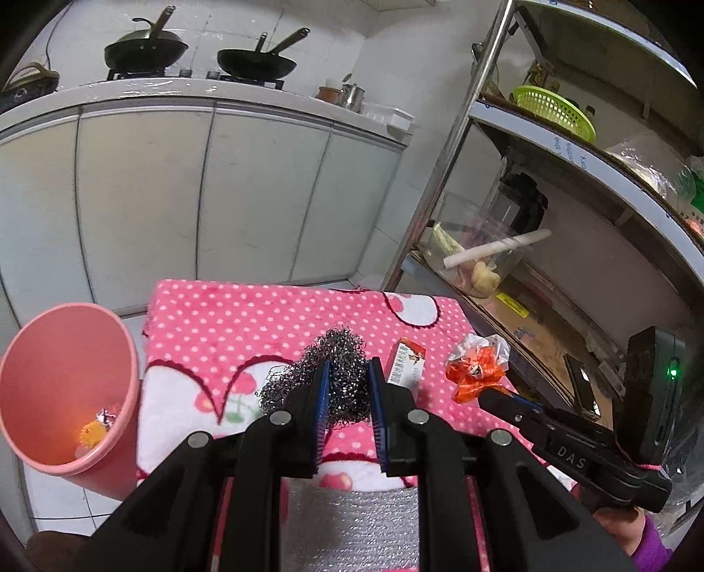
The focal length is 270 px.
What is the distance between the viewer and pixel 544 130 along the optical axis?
32.3cm

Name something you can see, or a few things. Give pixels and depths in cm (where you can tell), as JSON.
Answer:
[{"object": "table", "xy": [220, 317], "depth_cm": 30.6}, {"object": "pink bin", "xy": [65, 378]}]

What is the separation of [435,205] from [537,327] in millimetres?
364

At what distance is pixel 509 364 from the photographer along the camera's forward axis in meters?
0.46

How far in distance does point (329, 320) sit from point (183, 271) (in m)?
0.67

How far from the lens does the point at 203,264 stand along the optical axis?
0.81 m

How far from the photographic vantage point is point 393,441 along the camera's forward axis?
0.07m

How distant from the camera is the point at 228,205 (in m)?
0.74

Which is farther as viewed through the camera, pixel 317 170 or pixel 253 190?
pixel 317 170

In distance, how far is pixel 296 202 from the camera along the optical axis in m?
0.89

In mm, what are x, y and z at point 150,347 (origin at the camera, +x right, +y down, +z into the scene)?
(-213, 53, 229)

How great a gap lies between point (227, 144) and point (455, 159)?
59.4cm

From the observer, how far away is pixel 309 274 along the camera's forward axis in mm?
1171

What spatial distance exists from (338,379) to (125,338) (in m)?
0.26

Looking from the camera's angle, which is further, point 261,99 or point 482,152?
point 482,152

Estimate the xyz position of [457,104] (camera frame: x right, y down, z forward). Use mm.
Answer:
(409, -735, 776)

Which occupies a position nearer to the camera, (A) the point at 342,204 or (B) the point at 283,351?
(B) the point at 283,351

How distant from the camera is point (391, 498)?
19.9 cm
